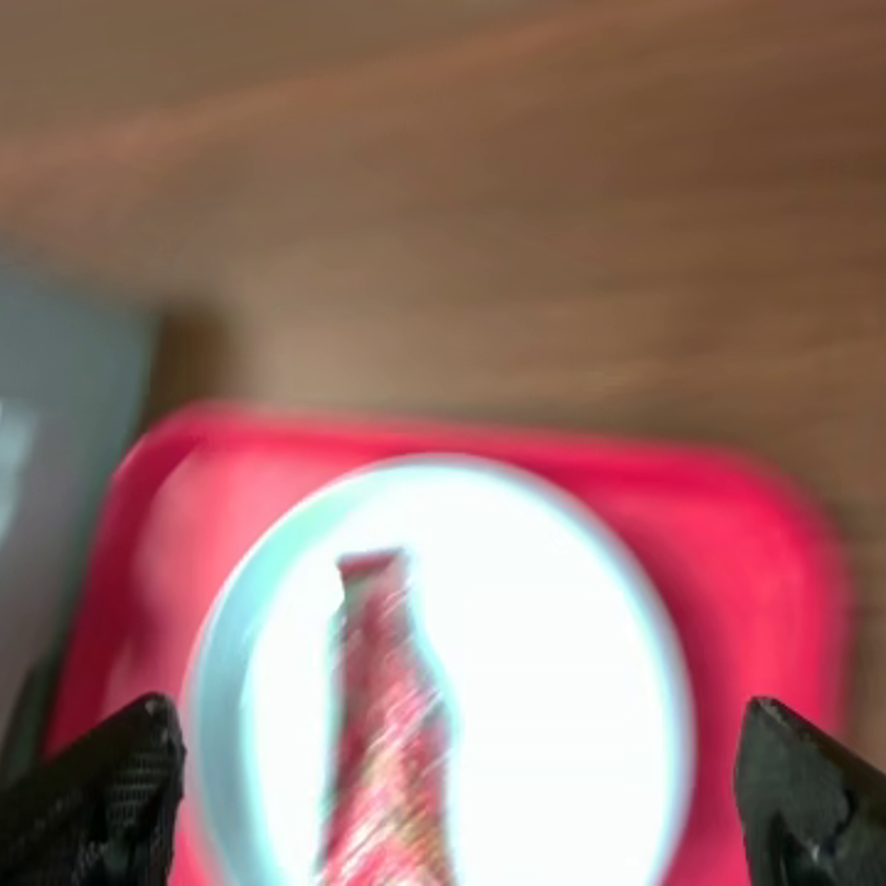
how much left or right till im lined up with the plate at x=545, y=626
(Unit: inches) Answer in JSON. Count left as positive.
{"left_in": -1.2}
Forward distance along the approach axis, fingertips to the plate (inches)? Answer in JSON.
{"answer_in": 6.1}
